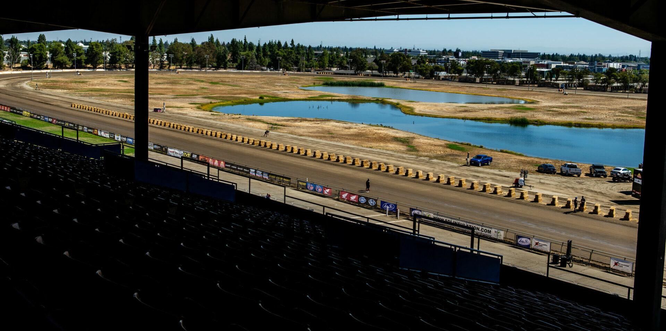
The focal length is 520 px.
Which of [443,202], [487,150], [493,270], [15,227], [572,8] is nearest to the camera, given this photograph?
[15,227]

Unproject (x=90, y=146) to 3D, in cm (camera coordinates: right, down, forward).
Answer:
(-1362, -106, 2908)

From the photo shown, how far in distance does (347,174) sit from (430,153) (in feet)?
60.5

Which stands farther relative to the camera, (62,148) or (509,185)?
(509,185)

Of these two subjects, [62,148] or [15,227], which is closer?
[15,227]

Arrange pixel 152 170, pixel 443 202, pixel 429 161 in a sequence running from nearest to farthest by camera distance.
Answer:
pixel 152 170, pixel 443 202, pixel 429 161

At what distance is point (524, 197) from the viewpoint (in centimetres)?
3934

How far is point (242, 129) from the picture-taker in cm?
7206

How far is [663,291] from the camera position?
899 inches

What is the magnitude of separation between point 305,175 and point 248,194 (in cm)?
2044

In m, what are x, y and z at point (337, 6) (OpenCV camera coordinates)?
(0.23, -8.53, 27.67)

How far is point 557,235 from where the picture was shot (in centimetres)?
3094

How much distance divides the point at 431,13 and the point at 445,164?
29.0 metres

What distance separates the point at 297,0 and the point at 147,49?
25.2ft

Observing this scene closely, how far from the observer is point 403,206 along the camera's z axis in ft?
115

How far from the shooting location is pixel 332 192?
37312mm

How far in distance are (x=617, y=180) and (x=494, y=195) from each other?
1693 cm

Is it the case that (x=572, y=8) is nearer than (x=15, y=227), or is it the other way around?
(x=15, y=227)

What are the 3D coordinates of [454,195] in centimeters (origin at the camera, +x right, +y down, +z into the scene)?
(936, 228, 3981)

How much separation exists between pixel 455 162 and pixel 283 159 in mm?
18627

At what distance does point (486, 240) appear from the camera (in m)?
29.4

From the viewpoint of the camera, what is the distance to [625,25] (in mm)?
12805

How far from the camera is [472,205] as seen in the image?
1449 inches
